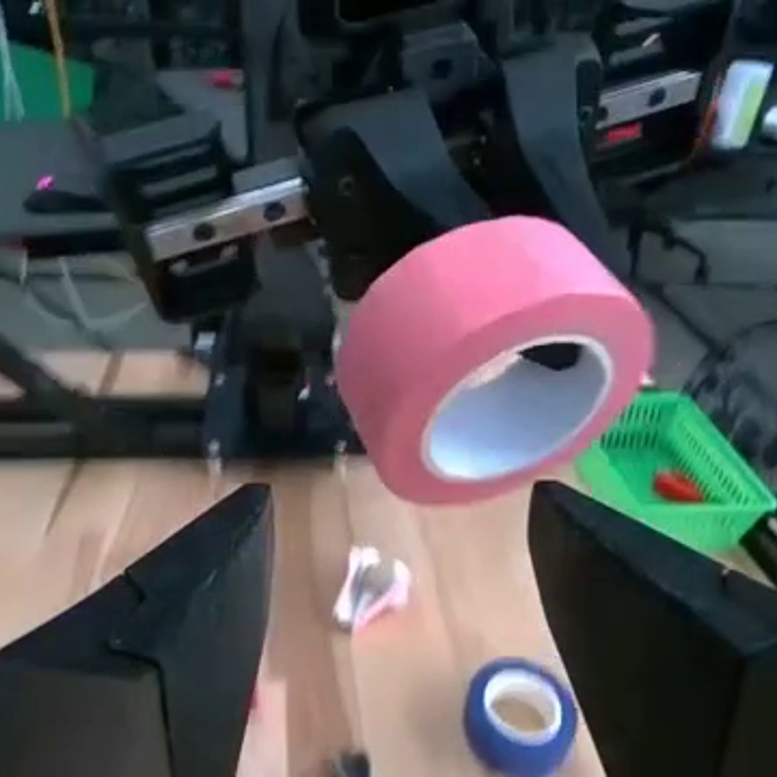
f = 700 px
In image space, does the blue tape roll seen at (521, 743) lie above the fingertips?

No.

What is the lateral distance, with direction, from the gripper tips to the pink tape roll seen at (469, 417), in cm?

1.7 to the right

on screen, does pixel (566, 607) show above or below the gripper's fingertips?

Below.

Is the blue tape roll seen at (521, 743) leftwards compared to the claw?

No.

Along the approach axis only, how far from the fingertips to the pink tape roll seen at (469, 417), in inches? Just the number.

1.9

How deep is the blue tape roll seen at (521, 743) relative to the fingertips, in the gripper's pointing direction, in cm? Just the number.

19.0

